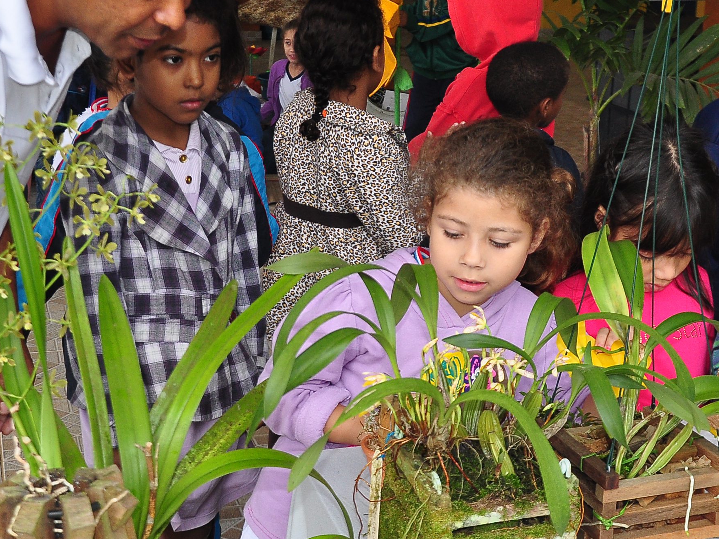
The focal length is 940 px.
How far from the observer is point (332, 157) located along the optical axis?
2.33 meters

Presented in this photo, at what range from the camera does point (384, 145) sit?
91.7 inches

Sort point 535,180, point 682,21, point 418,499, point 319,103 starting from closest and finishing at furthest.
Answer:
point 418,499, point 535,180, point 319,103, point 682,21

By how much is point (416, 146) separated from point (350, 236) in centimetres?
91

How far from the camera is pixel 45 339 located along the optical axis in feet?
2.94

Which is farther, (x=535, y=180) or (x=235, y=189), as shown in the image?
(x=235, y=189)

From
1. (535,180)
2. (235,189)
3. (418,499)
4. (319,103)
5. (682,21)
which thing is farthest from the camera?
(682,21)

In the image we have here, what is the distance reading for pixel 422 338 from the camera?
1.45 meters

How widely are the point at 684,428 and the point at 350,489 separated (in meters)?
0.41

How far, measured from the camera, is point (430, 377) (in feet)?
3.47

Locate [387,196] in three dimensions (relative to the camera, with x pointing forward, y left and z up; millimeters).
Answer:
(2293, -68, 179)

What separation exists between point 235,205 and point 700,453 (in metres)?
0.98

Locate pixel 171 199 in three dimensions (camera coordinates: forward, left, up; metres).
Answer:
(1.67, 0.33, 0.13)

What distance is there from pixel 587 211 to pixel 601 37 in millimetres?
1904

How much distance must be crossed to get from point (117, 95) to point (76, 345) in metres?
1.60

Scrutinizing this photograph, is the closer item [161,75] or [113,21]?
[113,21]

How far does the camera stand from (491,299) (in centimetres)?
153

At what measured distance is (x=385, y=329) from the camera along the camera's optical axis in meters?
1.07

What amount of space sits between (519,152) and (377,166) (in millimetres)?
826

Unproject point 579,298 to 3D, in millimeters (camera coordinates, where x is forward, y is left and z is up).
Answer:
(1735, -408, -53)

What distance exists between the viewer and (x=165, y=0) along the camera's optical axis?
3.31 feet

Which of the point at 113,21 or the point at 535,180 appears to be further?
the point at 535,180

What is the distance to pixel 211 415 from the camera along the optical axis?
1691 mm
